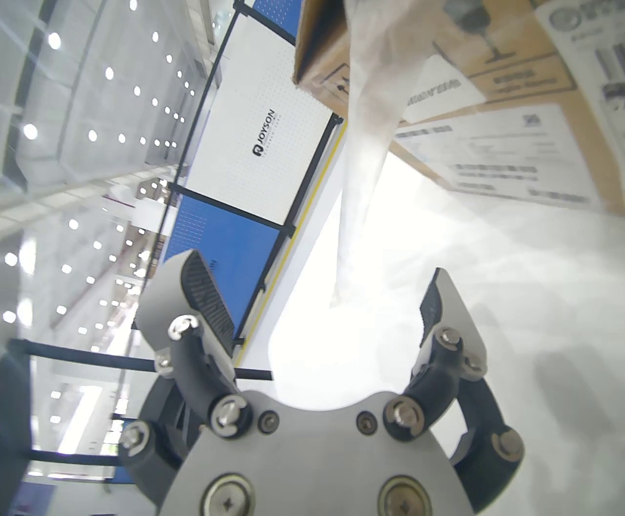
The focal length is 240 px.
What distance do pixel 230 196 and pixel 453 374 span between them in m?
2.329

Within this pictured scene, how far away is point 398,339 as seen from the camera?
0.713 ft

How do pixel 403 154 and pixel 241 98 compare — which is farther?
pixel 241 98

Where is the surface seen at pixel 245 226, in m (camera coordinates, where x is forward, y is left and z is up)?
(2.300, 0.726, 0.314)

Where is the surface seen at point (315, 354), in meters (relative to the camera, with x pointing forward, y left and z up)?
(0.322, 0.004, -0.135)

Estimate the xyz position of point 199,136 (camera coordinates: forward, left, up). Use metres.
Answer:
(1.908, 1.005, 1.021)

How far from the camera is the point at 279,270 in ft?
7.918

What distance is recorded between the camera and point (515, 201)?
0.517 ft

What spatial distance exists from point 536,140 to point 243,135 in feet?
7.447

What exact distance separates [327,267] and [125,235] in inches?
224.45

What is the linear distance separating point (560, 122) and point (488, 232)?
10.6 cm

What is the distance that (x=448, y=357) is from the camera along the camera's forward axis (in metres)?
0.078

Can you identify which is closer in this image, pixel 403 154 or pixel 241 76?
pixel 403 154

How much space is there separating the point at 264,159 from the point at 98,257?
4.698 m

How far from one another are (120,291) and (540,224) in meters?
5.953

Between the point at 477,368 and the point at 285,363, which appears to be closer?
the point at 477,368

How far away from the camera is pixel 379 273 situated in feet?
0.860

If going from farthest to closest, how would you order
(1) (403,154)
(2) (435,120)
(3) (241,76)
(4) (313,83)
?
(3) (241,76), (1) (403,154), (4) (313,83), (2) (435,120)

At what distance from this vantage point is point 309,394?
30.8cm

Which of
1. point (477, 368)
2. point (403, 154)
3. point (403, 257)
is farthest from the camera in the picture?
point (403, 257)

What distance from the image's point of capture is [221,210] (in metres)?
2.168

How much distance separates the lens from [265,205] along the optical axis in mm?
2284

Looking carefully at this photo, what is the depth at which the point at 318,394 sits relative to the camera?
0.293m
